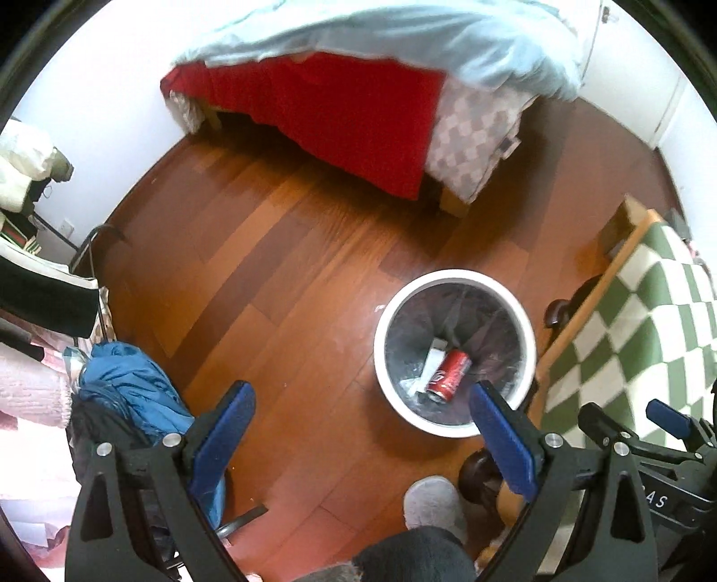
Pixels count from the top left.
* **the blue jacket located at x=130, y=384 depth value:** 461 mm
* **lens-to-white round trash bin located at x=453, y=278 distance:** 413 mm
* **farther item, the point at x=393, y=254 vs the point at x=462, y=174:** The point at x=393, y=254
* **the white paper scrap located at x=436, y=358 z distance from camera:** 591 mm
